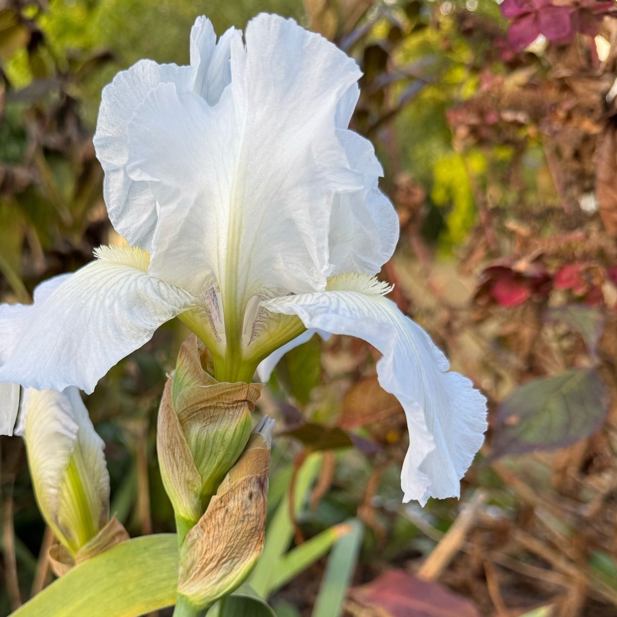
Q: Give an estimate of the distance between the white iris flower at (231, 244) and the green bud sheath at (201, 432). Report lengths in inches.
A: 1.8 in
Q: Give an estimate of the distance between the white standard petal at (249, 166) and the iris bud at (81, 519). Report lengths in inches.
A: 4.3 in
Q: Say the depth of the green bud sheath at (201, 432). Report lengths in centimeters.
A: 28.7 cm
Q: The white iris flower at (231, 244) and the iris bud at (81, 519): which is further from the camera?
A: the iris bud
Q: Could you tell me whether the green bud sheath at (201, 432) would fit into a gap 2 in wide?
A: yep
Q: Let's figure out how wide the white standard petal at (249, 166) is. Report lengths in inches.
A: 2.6 in
